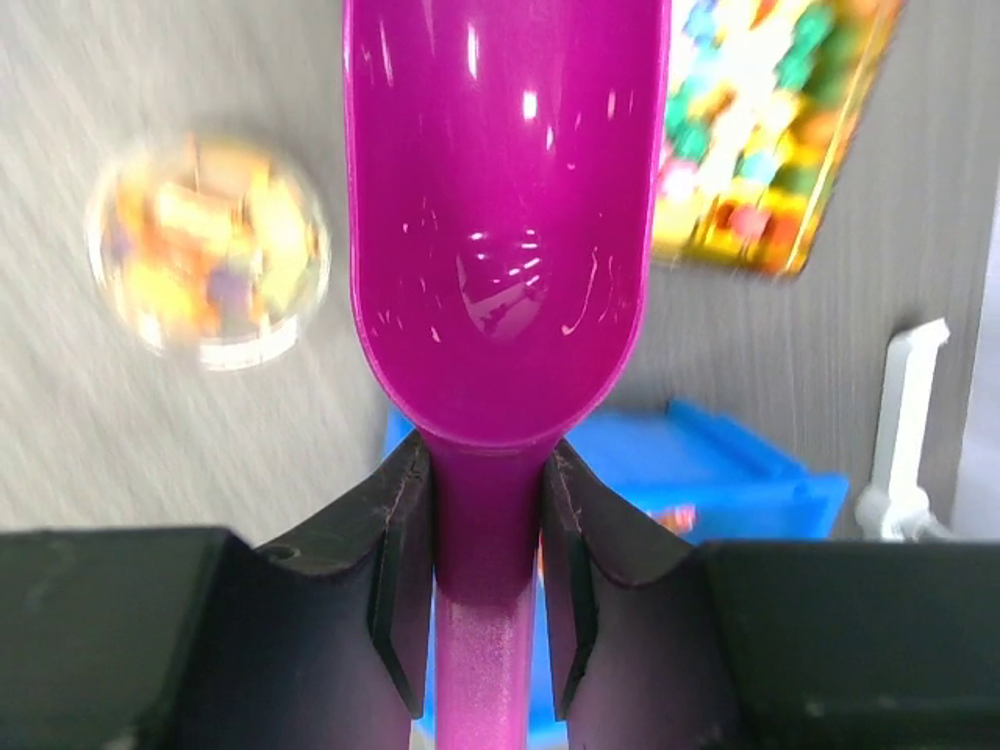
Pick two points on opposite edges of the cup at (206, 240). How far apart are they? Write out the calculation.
Physical size ≈ 10.7 cm
Endpoints: (180, 134), (238, 369)
Apparent size = sqrt((238 - 180)^2 + (369 - 134)^2) = 242 px
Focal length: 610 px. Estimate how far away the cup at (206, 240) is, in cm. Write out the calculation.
Depth = focal length * physical size / apparent size = 610 * 10.7 / 242 = 27.0 cm
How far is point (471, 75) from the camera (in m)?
0.13
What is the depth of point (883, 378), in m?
0.49
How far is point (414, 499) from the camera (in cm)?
9.9
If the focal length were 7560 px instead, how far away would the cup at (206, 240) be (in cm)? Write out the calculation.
Depth = focal length * physical size / apparent size = 7560 * 10.7 / 242 = 334.3 cm
